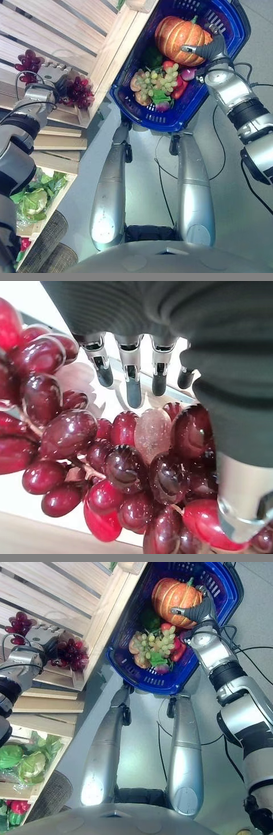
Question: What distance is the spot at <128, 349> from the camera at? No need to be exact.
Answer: 12 centimetres

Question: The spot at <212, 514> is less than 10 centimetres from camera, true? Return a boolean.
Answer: true

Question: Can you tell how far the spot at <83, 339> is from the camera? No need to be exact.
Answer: 10 centimetres

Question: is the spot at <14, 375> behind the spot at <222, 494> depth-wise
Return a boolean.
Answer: true

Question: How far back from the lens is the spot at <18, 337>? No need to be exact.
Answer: 11 centimetres

